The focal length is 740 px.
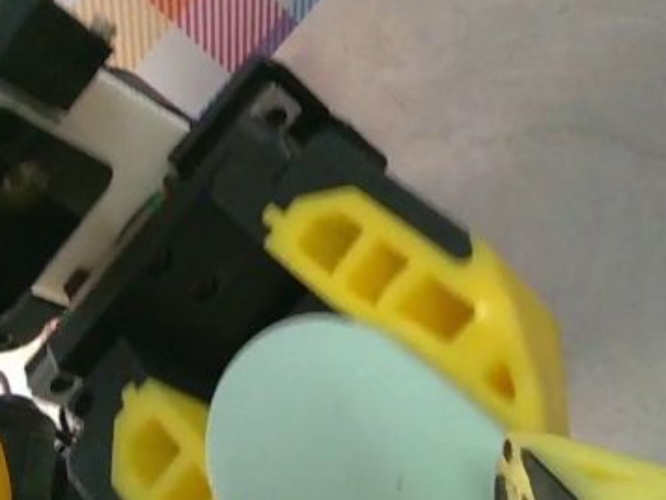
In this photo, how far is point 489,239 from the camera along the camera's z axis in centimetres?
45.8

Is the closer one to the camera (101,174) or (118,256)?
(101,174)

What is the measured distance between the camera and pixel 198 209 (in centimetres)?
15.4

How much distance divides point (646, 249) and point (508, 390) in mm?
307

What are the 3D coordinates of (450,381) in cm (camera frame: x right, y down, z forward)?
(1.8, 2.0, 11.8)

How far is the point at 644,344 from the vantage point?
0.38 m

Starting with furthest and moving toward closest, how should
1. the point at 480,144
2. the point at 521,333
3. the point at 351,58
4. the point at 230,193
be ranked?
1. the point at 351,58
2. the point at 480,144
3. the point at 230,193
4. the point at 521,333

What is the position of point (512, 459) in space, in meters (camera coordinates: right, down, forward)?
(0.021, 0.025, 0.093)

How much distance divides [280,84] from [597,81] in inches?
13.75

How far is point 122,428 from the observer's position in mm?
141

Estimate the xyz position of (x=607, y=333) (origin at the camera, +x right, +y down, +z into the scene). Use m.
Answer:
(0.136, 0.041, 0.392)

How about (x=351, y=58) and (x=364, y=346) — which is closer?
(x=364, y=346)

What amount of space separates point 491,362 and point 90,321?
0.08 meters

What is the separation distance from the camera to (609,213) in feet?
1.38

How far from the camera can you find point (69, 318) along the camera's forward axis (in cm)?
15.9

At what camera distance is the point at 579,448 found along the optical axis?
8.9 centimetres

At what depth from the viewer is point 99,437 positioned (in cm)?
14.4

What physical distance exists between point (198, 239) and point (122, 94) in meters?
0.04

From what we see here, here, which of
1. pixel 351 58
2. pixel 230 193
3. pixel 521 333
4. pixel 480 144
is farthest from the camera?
pixel 351 58

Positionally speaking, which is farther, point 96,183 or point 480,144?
point 480,144

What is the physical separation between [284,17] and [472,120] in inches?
12.57

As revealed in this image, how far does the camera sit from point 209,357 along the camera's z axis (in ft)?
0.57
